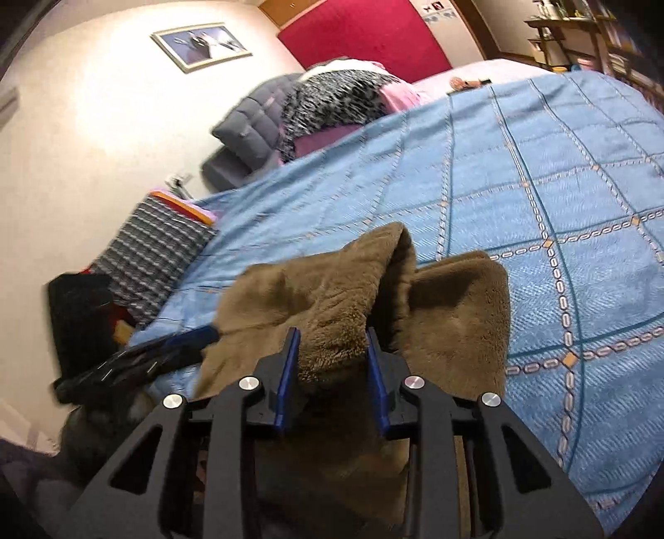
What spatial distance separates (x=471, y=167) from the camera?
0.368 meters

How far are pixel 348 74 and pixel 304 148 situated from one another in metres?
0.565

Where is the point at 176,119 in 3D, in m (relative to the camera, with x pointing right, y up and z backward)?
(-1.032, 1.027, -1.259)

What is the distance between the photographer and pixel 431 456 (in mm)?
47

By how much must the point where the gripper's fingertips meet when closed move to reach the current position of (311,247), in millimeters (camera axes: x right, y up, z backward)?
(-34, 83, -350)

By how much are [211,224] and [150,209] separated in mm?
296

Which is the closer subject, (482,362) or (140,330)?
(482,362)

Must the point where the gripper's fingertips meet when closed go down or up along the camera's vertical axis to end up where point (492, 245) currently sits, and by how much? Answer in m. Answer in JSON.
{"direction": "up", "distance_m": 0.067}

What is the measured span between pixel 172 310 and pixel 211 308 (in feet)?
0.776

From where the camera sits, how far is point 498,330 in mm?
157

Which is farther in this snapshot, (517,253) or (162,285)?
(162,285)

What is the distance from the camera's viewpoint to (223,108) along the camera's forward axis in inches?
63.15

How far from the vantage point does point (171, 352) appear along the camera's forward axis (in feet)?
0.500

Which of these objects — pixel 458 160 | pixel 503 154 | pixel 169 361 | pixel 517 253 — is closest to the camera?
pixel 169 361

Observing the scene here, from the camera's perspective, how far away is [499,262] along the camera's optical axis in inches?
8.93

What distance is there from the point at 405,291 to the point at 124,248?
944 millimetres

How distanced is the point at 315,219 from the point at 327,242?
0.376 feet

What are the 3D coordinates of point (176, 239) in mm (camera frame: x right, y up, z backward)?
(-562, 121, -810)

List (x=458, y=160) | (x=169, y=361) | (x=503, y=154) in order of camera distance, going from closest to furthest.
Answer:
1. (x=169, y=361)
2. (x=503, y=154)
3. (x=458, y=160)

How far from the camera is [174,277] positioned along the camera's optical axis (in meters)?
0.771

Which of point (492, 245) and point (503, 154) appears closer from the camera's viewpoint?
point (492, 245)

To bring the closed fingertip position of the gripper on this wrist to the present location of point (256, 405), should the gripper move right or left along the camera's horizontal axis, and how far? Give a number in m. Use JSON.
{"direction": "left", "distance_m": 0.025}

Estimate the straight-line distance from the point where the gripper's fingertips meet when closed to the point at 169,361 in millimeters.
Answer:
119

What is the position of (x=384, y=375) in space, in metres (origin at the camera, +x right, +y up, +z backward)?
(0.020, -0.038, -0.087)

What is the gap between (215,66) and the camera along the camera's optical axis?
1.556 m

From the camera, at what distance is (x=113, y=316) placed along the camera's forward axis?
66.5 cm

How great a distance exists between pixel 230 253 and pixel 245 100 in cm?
148.7
